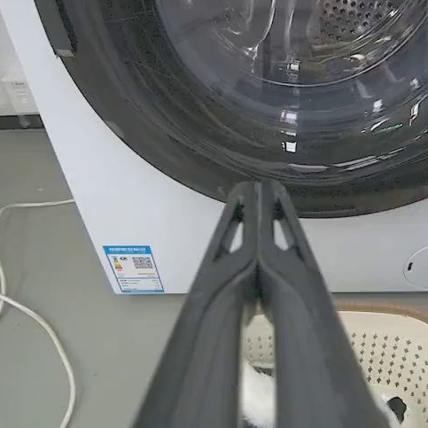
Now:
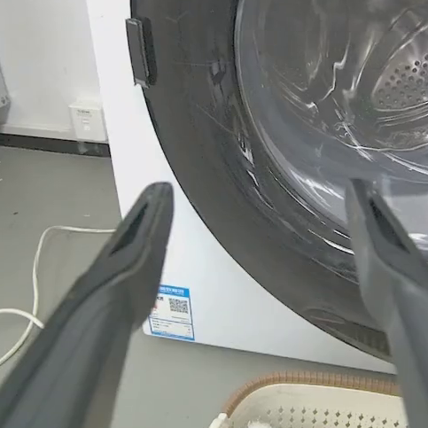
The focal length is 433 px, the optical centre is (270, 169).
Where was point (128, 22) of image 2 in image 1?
out of view
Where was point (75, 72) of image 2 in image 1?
[1, 44]
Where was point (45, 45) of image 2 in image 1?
out of view
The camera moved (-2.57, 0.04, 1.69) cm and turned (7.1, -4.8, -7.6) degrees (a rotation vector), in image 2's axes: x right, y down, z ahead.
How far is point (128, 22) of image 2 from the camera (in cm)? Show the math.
Same point in image 1: out of view, so can't triangulate
Estimated depth ~ 37.1 cm
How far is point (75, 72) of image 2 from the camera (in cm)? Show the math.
Same point in image 1: (1, 44)
Lens distortion: too large to triangulate
Estimated depth ~ 106.8 cm
